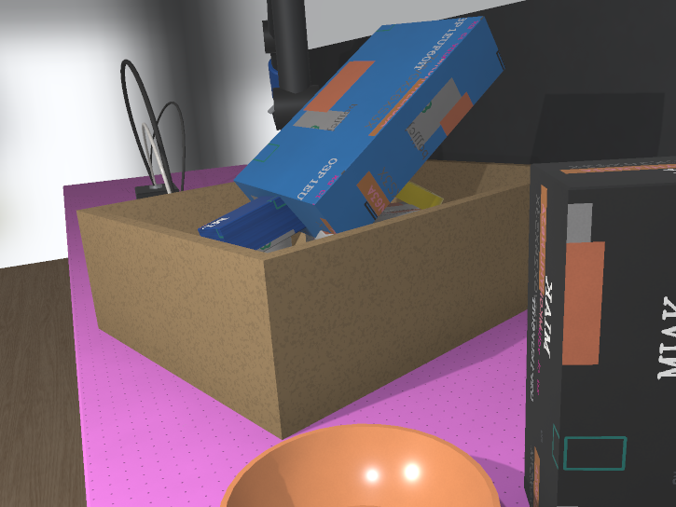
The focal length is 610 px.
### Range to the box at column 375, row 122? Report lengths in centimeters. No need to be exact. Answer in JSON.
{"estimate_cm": 51}

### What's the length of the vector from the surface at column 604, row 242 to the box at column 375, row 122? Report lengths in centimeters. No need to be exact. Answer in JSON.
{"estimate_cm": 32}

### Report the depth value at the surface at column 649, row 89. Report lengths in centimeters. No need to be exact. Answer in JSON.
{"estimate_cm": 81}

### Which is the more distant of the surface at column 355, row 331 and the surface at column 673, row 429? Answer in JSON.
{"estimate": "surface at column 355, row 331"}

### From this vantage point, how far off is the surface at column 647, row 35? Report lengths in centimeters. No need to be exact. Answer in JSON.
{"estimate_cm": 80}

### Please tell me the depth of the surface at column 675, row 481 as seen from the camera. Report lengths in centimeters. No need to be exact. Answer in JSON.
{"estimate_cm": 24}

